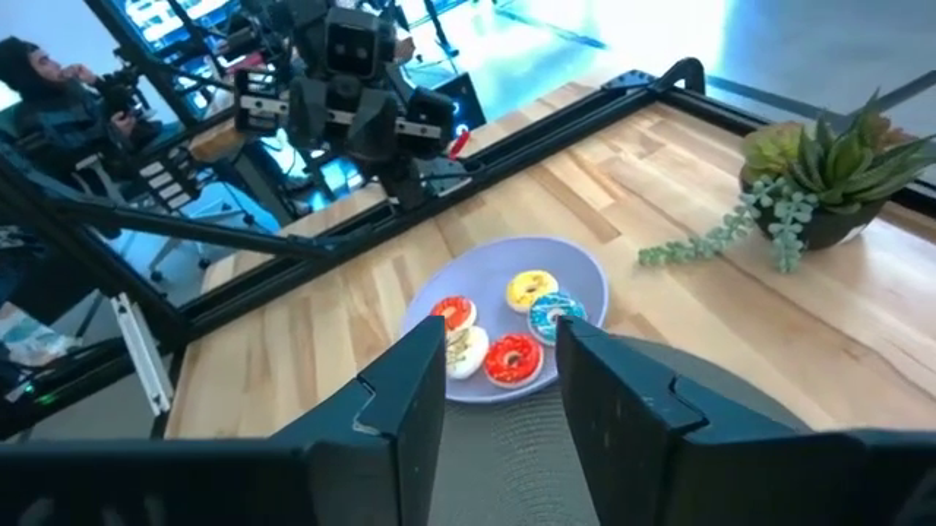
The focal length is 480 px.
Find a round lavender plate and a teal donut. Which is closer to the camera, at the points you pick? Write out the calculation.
Round lavender plate: pixel (476, 276), depth ≈ 50.2 cm
Teal donut: pixel (544, 313), depth ≈ 41.3 cm
Compare the depths: 41.3 < 50.2
Closer: teal donut
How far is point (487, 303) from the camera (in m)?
0.477
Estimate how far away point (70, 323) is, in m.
2.914
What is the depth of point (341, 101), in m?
0.406
